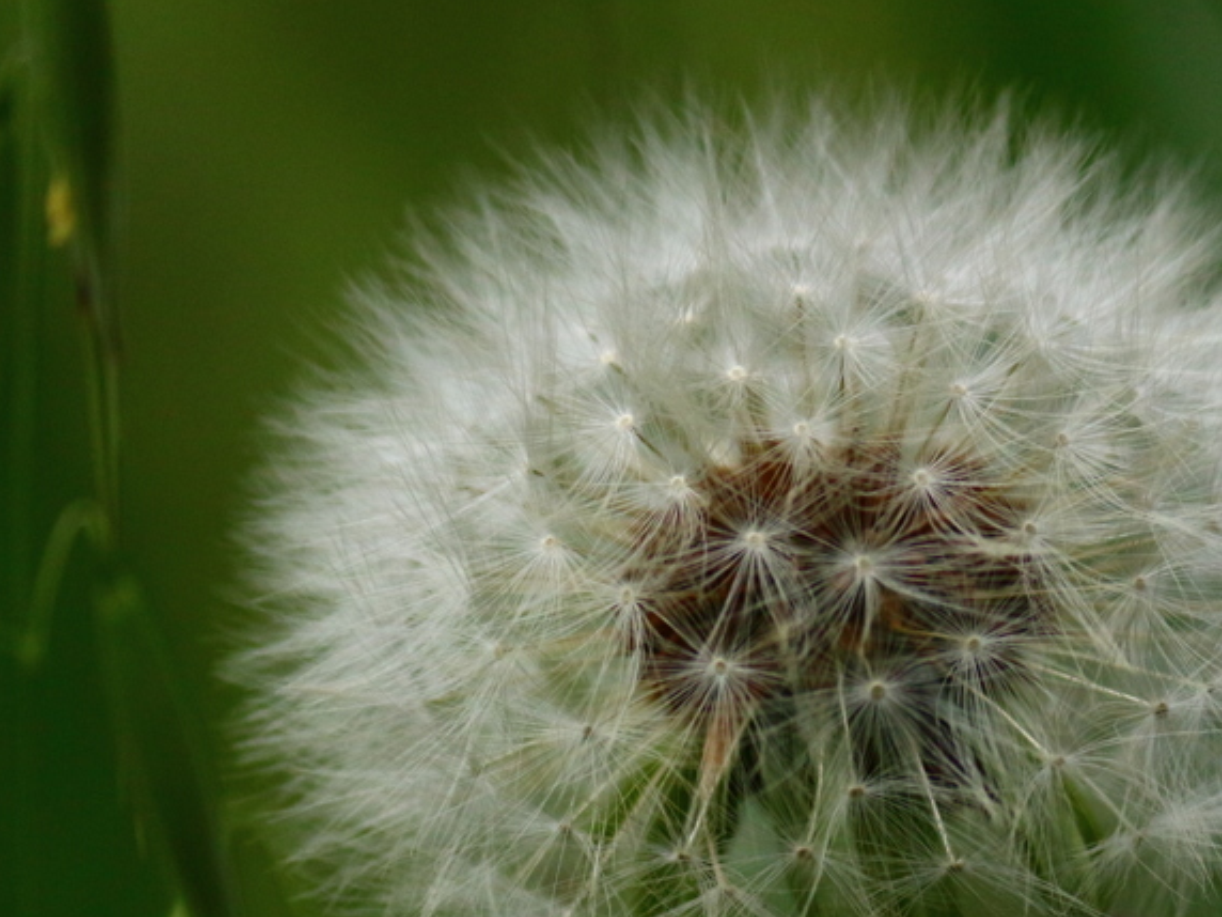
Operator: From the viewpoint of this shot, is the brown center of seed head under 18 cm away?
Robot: Yes.
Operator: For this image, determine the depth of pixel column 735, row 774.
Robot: I'd estimate 7.8 cm.
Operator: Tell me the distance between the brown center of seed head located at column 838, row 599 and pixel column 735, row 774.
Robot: It comes to 0.7 cm.
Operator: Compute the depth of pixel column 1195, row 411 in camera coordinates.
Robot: Around 8.6 cm.
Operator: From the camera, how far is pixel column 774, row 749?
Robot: Close to 7.8 cm.
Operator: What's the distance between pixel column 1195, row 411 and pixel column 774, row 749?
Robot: Estimated: 2.3 cm.
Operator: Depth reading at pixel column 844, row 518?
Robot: It's 7.9 cm away.
